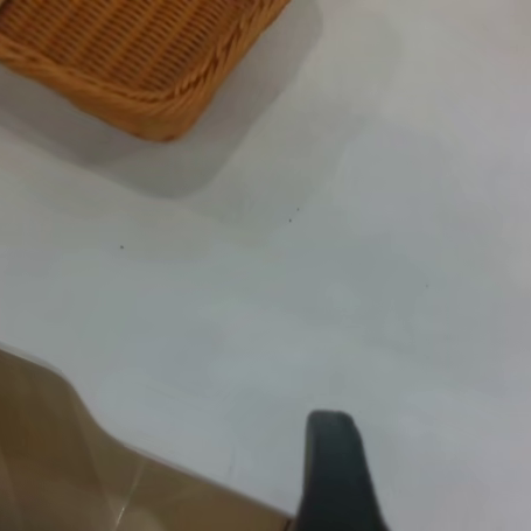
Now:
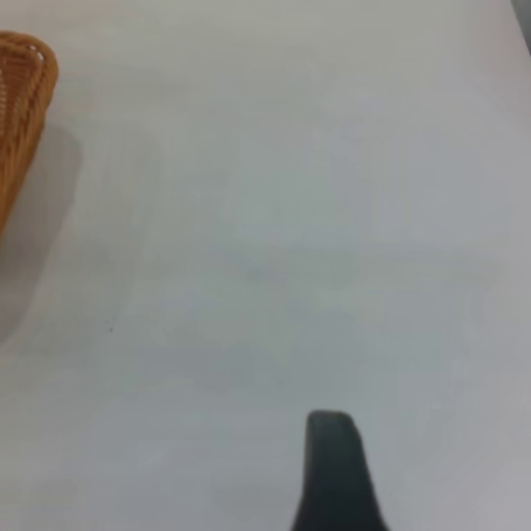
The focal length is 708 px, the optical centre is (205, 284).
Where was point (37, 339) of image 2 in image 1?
[218, 204]
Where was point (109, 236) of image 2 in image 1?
[319, 126]
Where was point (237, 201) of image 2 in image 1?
[465, 133]
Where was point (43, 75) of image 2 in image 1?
out of view
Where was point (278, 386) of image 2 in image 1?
[437, 337]
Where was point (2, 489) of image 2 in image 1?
[145, 330]
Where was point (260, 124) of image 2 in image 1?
[522, 58]
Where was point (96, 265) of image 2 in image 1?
[297, 151]
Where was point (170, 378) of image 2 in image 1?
[332, 289]
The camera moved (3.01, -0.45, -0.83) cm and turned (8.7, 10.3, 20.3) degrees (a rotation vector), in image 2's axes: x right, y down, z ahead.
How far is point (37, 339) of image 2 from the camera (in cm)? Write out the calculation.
In image 1: (218, 204)
Lens distortion: small
Without the rotation = (218, 204) rotated by (-8.7, -10.3, -20.3) degrees = (82, 333)
Disparity in x = 82 − 37 = 45 px
Pixels from centre = 82 − 205 = -123 px
Depth = (focal length × move right − pixels from centre × move ahead) ÷ disparity = (708 × 3.01 − (-123) × (-0.83)) ÷ 45 = (2131.08 − 102.09) ÷ 45 = 2028.99 ÷ 45 = 45.1 cm
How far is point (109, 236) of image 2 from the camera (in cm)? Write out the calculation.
In image 1: (319, 126)
Lens distortion: small
Without the rotation = (319, 126) rotated by (-8.7, -10.3, -20.3) degrees = (151, 228)
Disparity in x = 151 − 109 = 42 px
Pixels from centre = 151 − 205 = -54 px
Depth = (focal length × move right − pixels from centre × move ahead) ÷ disparity = (708 × 3.01 − (-54) × (-0.83)) ÷ 42 = (2131.08 − 44.82) ÷ 42 = 2086.26 ÷ 42 = 49.7 cm
